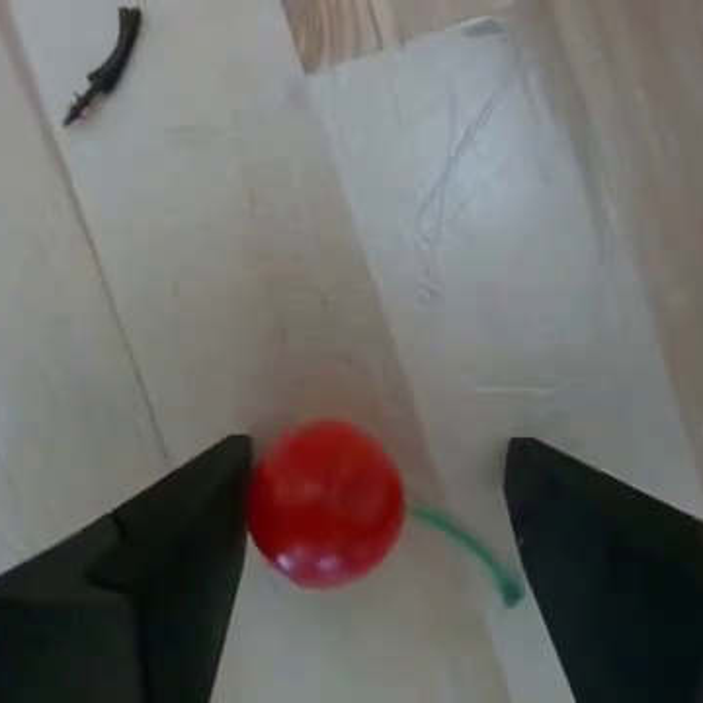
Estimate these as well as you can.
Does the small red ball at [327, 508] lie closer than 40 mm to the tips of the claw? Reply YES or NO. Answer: YES
